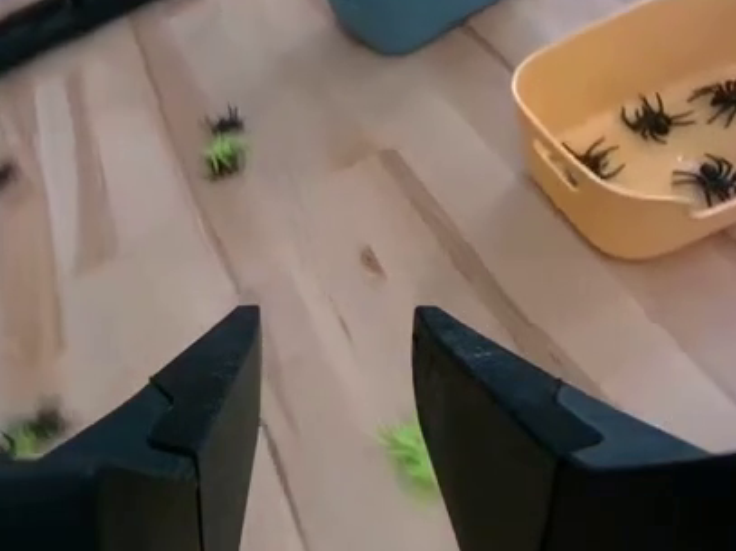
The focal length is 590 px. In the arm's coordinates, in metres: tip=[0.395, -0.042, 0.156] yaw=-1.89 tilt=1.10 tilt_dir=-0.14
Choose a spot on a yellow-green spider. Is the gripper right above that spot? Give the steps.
Yellow-green spider: at (407, 454)
Where the gripper would land: (450, 541)
Gap right in the picture: about -0.012 m
Gap up in the picture: about 0.033 m
Picture right, in the arm's axes = (cos(yaw), sin(yaw)) = (cos(-1.89), sin(-1.89)) = (-0.314, -0.949)
Picture up, in the arm's axes = (-sin(yaw), cos(yaw)) = (0.949, -0.314)
Move = gap right * picture right + gap up * picture up = -0.012 * (-0.314, -0.949) + 0.033 * (0.949, -0.314) = (0.035, 0.001) m
New position = tip + move = (0.395, -0.042) + (0.035, 0.001) = (0.430, -0.041) m
Distance to move = sqrt(0.035^2 + 0.001^2) = 0.035 m
Lined up (within 0.02 m)? 0.035 >= 0.02, so no
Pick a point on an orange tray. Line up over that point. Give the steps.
Orange tray: at (675, 118)
Where the gripper would land: (450, 541)
Gap right in the picture: about 0.147 m
Gap up in the picture: about 0.187 m
Picture right, in the arm's axes = (cos(yaw), sin(yaw)) = (cos(-1.89), sin(-1.89)) = (-0.314, -0.949)
Picture up, in the arm's axes = (-sin(yaw), cos(yaw)) = (0.949, -0.314)
Move = gap right * picture right + gap up * picture up = 0.147 * (-0.314, -0.949) + 0.187 * (0.949, -0.314) = (0.131, -0.198) m
New position = tip + move = (0.395, -0.042) + (0.131, -0.198) = (0.526, -0.240) m
Distance to move = sqrt(0.131^2 + (-0.198)^2) = 0.237 m
Lined up before moving (within 0.02 m)? 0.237 >= 0.02, so no
